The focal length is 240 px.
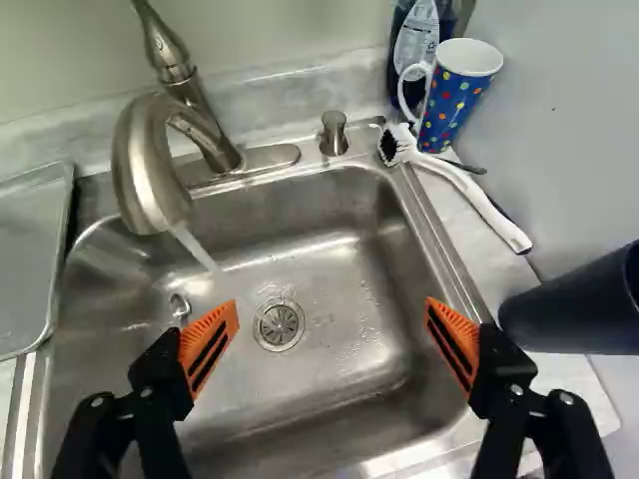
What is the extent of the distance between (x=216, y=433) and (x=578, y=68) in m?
0.735

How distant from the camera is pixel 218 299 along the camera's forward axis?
535 millimetres

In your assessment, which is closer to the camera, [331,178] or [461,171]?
[461,171]

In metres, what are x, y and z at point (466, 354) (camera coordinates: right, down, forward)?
(0.072, 0.056, 0.125)

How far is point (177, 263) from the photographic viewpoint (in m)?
0.514

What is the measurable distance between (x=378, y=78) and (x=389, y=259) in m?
0.340

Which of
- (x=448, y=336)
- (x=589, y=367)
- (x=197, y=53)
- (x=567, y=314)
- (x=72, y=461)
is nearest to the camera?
(x=72, y=461)

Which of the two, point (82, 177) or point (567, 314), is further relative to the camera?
point (82, 177)

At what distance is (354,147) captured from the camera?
44.2cm

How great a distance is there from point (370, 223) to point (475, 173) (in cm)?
20.8

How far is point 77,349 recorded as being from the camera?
327mm

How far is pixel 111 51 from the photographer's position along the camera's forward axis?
0.317 m

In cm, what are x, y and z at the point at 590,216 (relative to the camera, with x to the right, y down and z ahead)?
(29.0, -3.6, 25.8)

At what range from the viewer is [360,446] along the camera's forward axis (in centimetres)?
28.5

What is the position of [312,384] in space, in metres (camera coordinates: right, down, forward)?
(-0.034, 0.268, 0.468)

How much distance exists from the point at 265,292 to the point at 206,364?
16.29 inches

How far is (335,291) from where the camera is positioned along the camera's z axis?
21.35 inches

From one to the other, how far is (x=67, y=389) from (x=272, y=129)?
0.505 metres

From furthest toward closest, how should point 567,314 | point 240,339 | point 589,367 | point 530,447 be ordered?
point 240,339
point 589,367
point 530,447
point 567,314

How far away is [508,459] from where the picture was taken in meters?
0.079

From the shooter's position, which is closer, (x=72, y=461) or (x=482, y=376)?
(x=72, y=461)

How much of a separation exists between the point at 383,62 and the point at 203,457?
2.394ft

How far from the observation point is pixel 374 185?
433 millimetres
